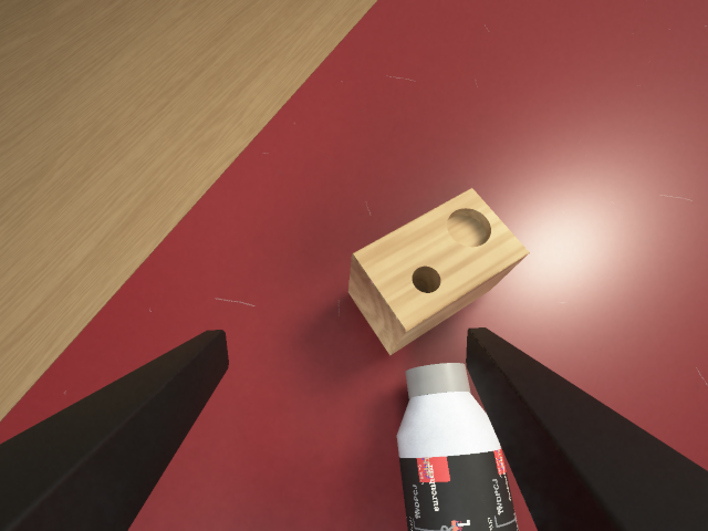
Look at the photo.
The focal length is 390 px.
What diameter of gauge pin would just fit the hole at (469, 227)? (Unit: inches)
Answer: 0.9
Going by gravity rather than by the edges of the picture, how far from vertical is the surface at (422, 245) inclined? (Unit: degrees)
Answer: 90
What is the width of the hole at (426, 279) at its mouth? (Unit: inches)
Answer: 0.5
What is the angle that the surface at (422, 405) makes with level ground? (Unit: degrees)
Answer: 53
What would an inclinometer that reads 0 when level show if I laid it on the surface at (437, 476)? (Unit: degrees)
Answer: 30
